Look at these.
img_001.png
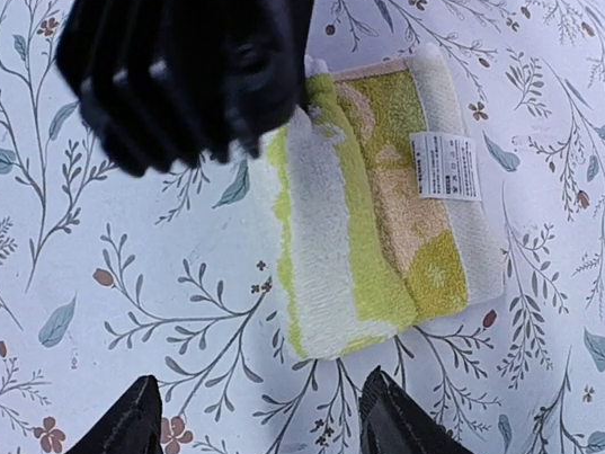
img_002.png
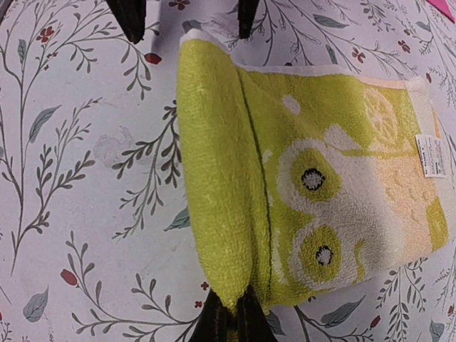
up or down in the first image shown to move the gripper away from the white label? down
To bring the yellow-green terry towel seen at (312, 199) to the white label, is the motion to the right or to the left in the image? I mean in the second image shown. right
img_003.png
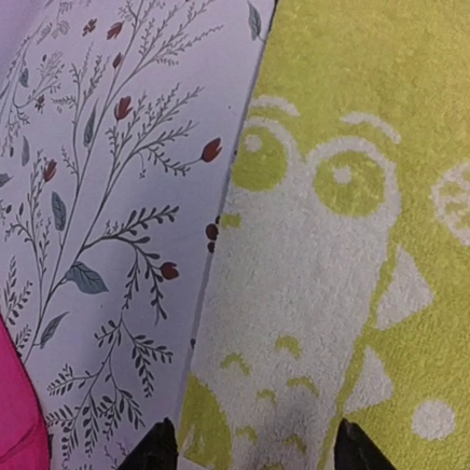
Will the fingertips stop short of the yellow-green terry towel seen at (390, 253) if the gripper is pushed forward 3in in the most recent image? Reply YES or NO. NO
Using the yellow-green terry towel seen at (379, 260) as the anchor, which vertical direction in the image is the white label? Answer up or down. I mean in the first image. up
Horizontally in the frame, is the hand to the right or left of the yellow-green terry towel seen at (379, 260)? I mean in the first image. left
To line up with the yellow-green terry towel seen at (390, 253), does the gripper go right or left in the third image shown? right
